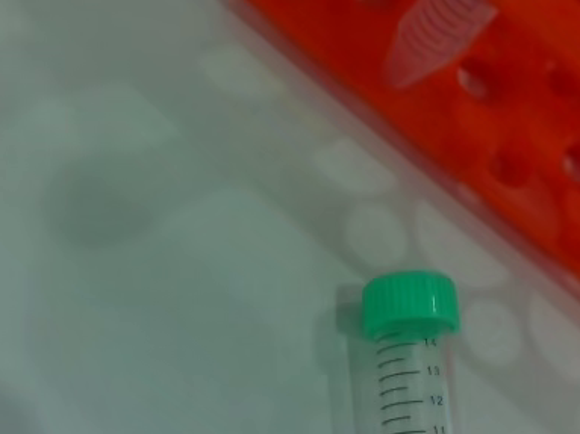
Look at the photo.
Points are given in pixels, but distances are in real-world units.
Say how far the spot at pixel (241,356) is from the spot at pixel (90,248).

Around 39 mm, point to point.

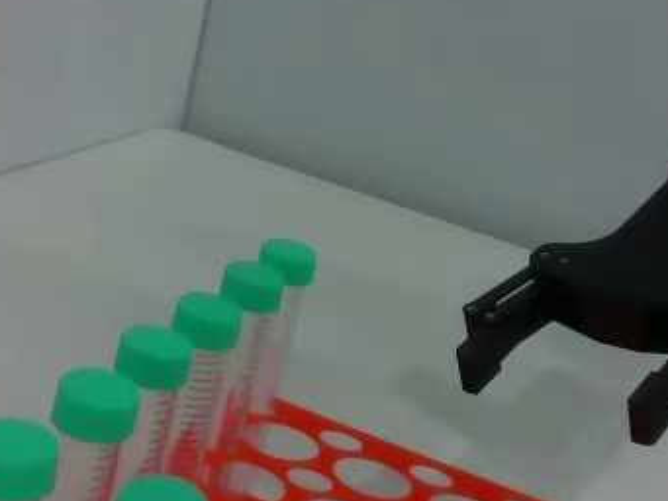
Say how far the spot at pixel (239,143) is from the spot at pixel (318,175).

Around 73 mm, point to point.

